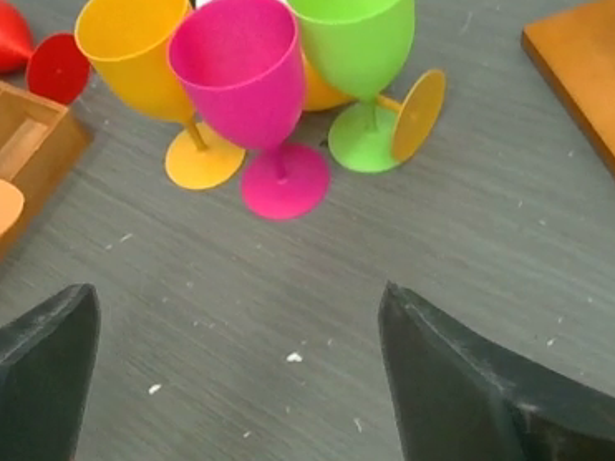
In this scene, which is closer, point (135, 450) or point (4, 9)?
point (135, 450)

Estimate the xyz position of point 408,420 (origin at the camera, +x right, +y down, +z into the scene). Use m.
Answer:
(0.022, 0.042, 0.148)

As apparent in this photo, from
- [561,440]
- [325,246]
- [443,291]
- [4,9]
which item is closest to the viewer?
[561,440]

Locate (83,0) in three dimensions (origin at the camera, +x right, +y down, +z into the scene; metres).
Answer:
(-0.254, -0.262, 0.715)

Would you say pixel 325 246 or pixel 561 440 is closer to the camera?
pixel 561 440

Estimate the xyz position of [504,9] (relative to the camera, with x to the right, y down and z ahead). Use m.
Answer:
(0.174, -0.197, 0.592)

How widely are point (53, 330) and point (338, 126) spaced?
452 millimetres

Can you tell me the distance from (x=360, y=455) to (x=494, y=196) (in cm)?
21.4

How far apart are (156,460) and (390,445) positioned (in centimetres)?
16.1

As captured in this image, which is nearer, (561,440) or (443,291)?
(561,440)

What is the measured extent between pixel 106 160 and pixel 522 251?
0.366 m

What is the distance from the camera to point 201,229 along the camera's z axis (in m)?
0.535

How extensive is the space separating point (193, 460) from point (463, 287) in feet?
0.733

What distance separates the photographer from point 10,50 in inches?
24.77

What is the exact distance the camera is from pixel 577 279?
460 millimetres

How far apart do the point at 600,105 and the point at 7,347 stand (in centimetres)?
49.1

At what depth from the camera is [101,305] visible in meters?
0.516

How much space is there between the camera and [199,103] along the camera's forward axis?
0.405 m

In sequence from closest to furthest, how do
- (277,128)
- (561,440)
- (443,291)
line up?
(561,440)
(277,128)
(443,291)

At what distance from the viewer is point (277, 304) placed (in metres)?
0.490

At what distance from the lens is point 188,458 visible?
1.456ft

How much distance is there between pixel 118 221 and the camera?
0.554 metres

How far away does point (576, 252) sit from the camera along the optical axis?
0.470 meters
